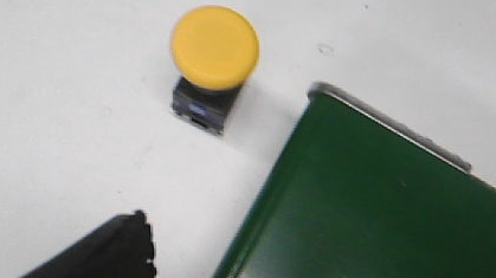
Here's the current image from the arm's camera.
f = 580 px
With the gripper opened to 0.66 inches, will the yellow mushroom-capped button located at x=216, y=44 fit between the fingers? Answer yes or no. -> no
